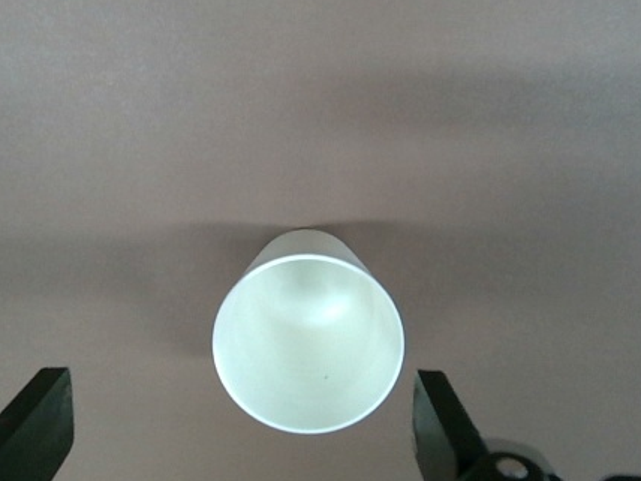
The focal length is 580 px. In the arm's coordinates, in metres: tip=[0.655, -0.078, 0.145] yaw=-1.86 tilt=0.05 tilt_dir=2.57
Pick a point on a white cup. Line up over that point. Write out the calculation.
White cup: pixel (309, 331)
Going straight down, the gripper lands at: (263, 259)
Gap right in the image ≈ 0.023 m
Gap up in the image ≈ -0.038 m
Image right, in the arm's axes = (cos(yaw), sin(yaw)) = (cos(-1.86), sin(-1.86)) = (-0.285, -0.958)
Image up, in the arm's axes = (-sin(yaw), cos(yaw)) = (0.958, -0.285)
Move = gap right * image right + gap up * image up = 0.023 * (-0.285, -0.958) + (-0.038) * (0.958, -0.285) = (-0.043, -0.011) m
New position = tip + move = (0.655, -0.078) + (-0.043, -0.011) = (0.612, -0.089) m
Distance to move = sqrt((-0.043)^2 + (-0.011)^2) = 0.044 m
Lined up before moving (within 0.02 m)? 0.044 >= 0.02, so no
